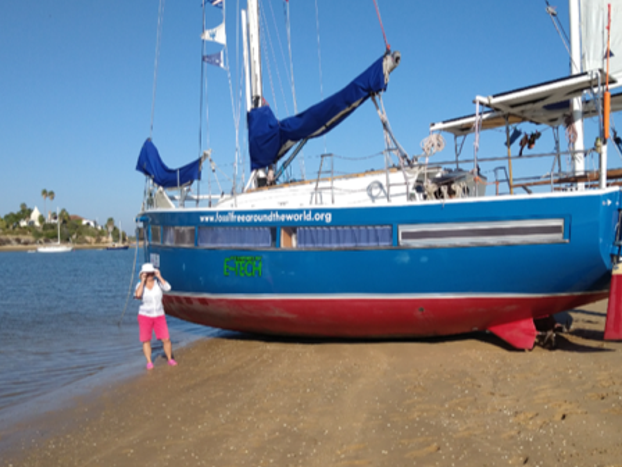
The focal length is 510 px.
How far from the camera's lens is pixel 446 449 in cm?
451

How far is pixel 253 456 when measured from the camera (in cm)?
481

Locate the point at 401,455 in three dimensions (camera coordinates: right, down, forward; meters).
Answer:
(0.82, 2.00, 4.50)

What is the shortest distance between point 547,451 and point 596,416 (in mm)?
1049

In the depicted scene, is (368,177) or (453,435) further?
(368,177)

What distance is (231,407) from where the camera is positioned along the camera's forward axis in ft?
21.0

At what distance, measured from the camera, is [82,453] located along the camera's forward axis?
5472 mm

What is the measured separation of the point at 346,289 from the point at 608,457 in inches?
214

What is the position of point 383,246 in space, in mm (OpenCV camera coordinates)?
(1268, 232, 8704)

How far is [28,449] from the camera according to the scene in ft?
19.1

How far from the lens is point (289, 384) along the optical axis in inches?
286

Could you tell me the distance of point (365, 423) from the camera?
17.7 feet

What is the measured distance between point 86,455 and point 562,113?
11.0m

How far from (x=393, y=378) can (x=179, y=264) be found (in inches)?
220

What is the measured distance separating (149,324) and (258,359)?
6.80ft

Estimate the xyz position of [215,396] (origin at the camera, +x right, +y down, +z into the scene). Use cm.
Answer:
(-130, 225, 702)

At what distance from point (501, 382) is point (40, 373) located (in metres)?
8.37

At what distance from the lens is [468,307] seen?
8583mm

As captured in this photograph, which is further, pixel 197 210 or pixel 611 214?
pixel 197 210

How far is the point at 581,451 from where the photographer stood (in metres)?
4.18

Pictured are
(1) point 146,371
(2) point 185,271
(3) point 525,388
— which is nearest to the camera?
(3) point 525,388

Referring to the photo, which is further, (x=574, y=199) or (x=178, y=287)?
(x=178, y=287)

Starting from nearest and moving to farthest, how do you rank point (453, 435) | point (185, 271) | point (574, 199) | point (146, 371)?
point (453, 435), point (574, 199), point (146, 371), point (185, 271)
